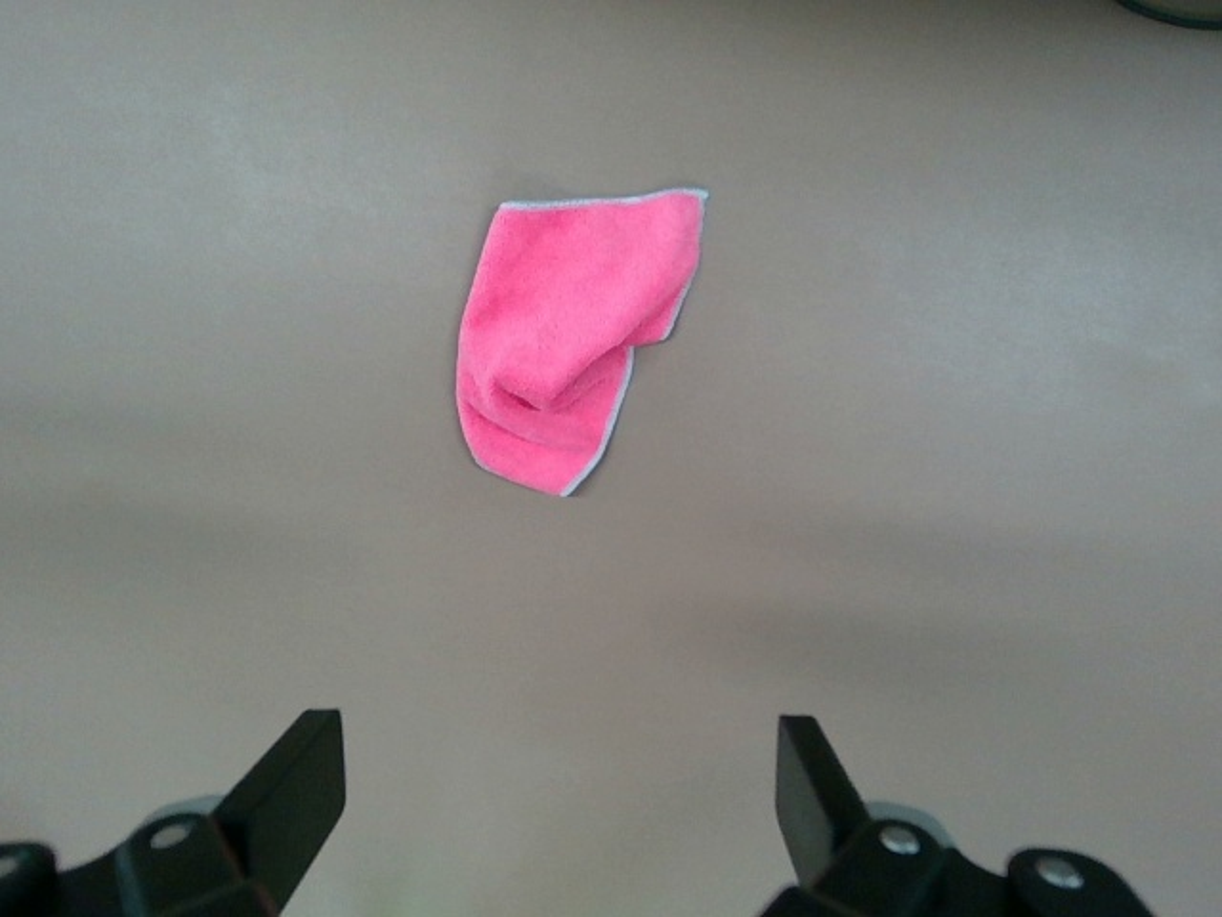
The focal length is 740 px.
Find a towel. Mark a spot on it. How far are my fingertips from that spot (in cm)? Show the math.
Where the fingertips would meet: pixel (567, 730), depth ≈ 16.4 cm
Towel: pixel (583, 281), depth ≈ 53.8 cm
Ahead = object depth − fingertip depth = 53.8 − 16.4 = 37.4 cm
Right of the fingertips ≈ -1.3 cm
Down from the fingertips ≈ -19.1 cm
Distance = √(ahead² + right² + down²) = √(37.4² + (-1.3)² + (-19.1)²) = 42.0 cm
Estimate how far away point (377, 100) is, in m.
0.52
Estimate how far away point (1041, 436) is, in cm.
57.1
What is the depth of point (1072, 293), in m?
0.55
